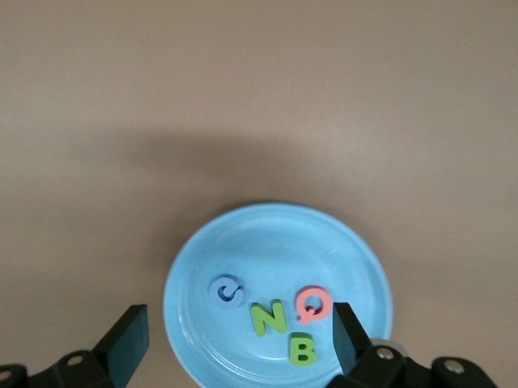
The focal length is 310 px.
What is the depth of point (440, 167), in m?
0.26
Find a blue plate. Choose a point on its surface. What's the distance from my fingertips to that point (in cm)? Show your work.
Where the fingertips would meet: at (240, 309), depth ≈ 16.4 cm
Blue plate: at (278, 248), depth ≈ 27.5 cm
Forward = object depth - fingertip depth = 27.5 - 16.4 = 11.1 cm
Right of the fingertips ≈ 2.6 cm
Down from the fingertips ≈ -1.3 cm
Straight-line distance = sqrt(forward^2 + right^2 + down^2) = sqrt(11.1^2 + 2.6^2 + (-1.3)^2) = 11.5 cm
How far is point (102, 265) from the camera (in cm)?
29.7
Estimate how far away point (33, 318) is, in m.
0.31
